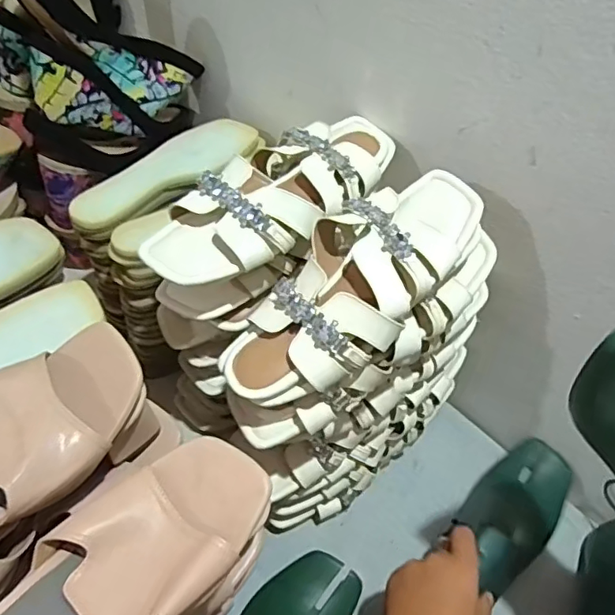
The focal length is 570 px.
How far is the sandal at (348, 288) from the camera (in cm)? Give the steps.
Edges: (457, 177), (249, 400)
True span ≈ 24.1 cm
Span in pixels = √((457 − 249)² + (400 − 177)²) = 305 px
Depth = focal length × true span ÷ span in pixels = 570 × 24.1 ÷ 305 = 45.0 cm
